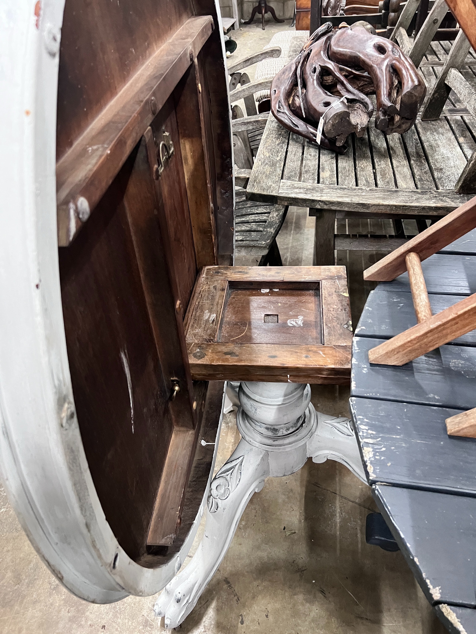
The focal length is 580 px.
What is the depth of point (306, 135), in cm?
182.2
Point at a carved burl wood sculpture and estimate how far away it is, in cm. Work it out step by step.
Location: (346, 87)
Opposite edges: (271, 97), (419, 77)
Size in pixels = √((419 − 271)² + (97 − 77)²) = 149 px
Real size ≈ 46.0 cm
Depth = focal length × real size / size in pixels = 580 × 46.0 / 149 = 179.1 cm
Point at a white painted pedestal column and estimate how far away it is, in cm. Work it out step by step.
Location: (246, 473)
Opposite edges: (158, 616), (310, 390)
Size in pixels = √((310 − 158)² + (616 − 390)²) = 272 px
Real size ≈ 60.4 cm
Depth = focal length × real size / size in pixels = 580 × 60.4 / 272 = 128.8 cm
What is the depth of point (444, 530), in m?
0.79
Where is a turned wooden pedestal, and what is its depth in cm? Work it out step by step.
Location: (269, 413)
Opposite edges: (175, 626), (294, 269)
Size in pixels = √((294 − 175)² + (626 − 269)²) = 376 px
Real size ≈ 78.7 cm
Depth = focal length × real size / size in pixels = 580 × 78.7 / 376 = 121.4 cm
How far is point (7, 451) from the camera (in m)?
0.62
